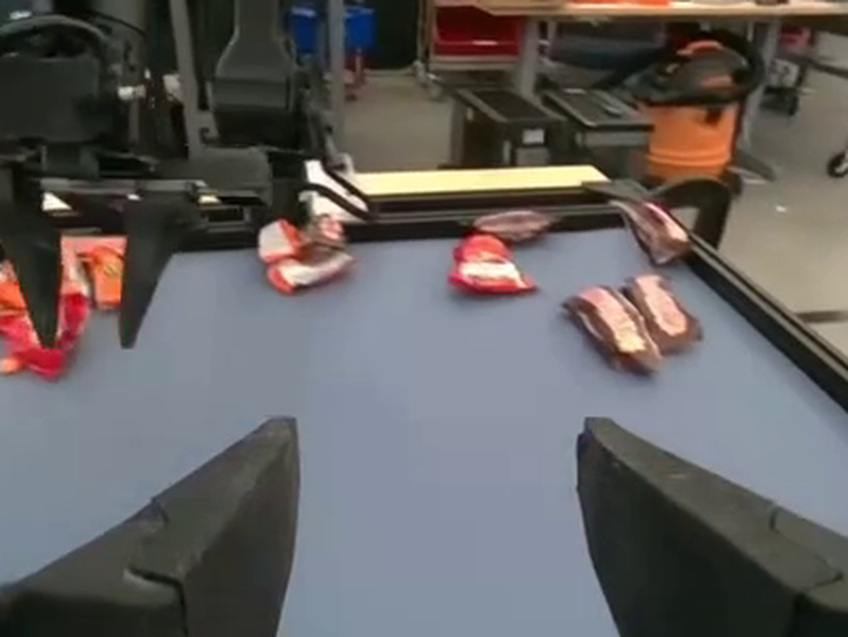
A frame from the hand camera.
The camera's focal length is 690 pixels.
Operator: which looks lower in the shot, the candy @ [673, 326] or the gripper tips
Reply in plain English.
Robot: The gripper tips are lower in the shot.
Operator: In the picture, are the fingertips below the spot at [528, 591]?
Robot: No.
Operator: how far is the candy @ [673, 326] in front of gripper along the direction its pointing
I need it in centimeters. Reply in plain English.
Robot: Moving straight along its axis, the tool tip reaches the level of the candy @ [673, 326] after 36.5 centimeters.
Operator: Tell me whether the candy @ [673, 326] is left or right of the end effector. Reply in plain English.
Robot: To line up with the candy @ [673, 326], the gripper must shift right.
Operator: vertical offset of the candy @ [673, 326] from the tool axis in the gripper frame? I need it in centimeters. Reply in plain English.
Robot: The gripper's vertical error to the candy @ [673, 326], expressed in its own frame, is 11.7 centimeters down.
